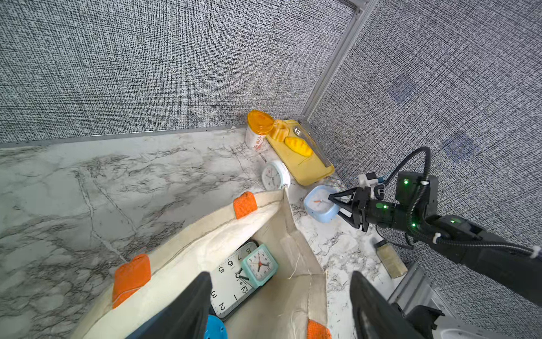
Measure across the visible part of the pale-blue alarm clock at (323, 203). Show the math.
Physical size: about 9.2 cm
Edges: (311, 190), (335, 216)
Size in pixels = sqrt((335 - 311)^2 + (216 - 190)^2) = 35 px
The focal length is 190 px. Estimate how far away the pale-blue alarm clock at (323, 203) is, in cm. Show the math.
Distance from the camera = focal length * physical size / size in pixels = 190 * 9.2 / 35 = 49.9 cm
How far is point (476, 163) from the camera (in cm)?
50.8
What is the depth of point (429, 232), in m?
0.347
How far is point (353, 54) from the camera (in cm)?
70.8
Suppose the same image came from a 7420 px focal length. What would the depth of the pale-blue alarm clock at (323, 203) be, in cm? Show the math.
Distance from the camera = focal length * physical size / size in pixels = 7420 * 9.2 / 35 = 1950.4 cm
